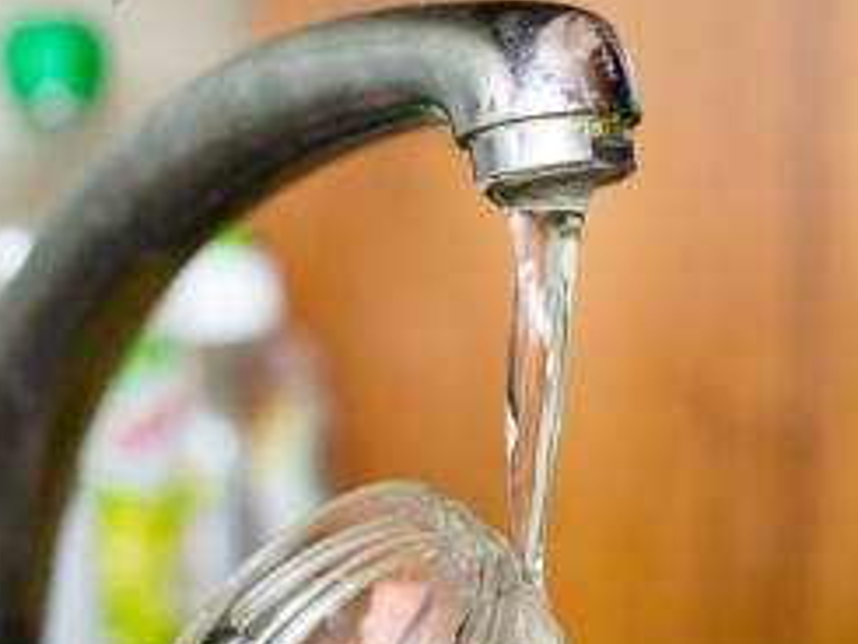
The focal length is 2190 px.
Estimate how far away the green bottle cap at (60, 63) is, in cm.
90.5
